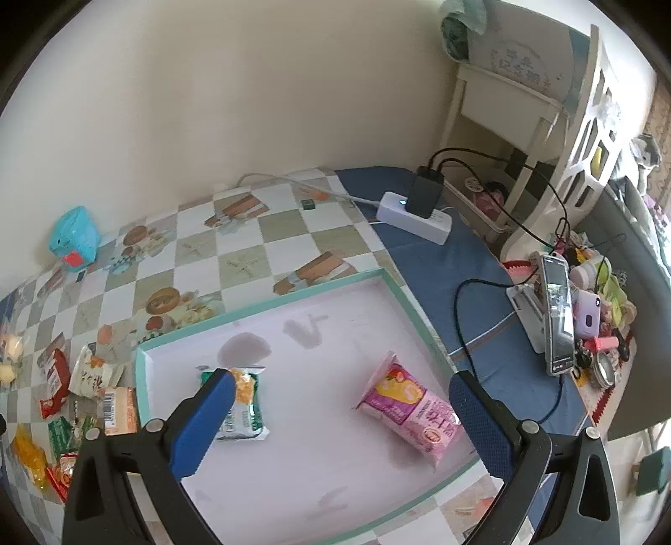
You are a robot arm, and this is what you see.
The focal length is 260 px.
<question>Looking at this photo, what's the depth of the shallow white tray @ (294, 461), in inches? Digits only.</question>
<answer>7.5</answer>
<question>If I'm looking through this camera, how far away is the green-and-white packet @ (243, 408), in inches? Digits only.</question>
<answer>7.5</answer>
<question>What's the 3D distance the shallow white tray @ (294, 461) to the green-and-white packet @ (243, 408), in inches? Digits only.</question>
<answer>2.6</answer>
<question>Who's farther from the camera here, point (407, 102) or point (224, 442)?</question>
<answer>point (407, 102)</answer>
<question>does the pink packet @ (413, 413) sit further than 10 inches away from the lens
Write 1 for yes and 0 for no.</question>
<answer>0</answer>
<question>In this picture, how far from the camera is point (295, 445), in inches? Digits only.</question>
<answer>7.9</answer>
<question>How far away from the viewer does point (205, 439) sit, in inches? Digits only.</question>
<answer>2.8</answer>
<question>What's the range from the camera to point (282, 258), in inches? Digits only.</question>
<answer>12.7</answer>
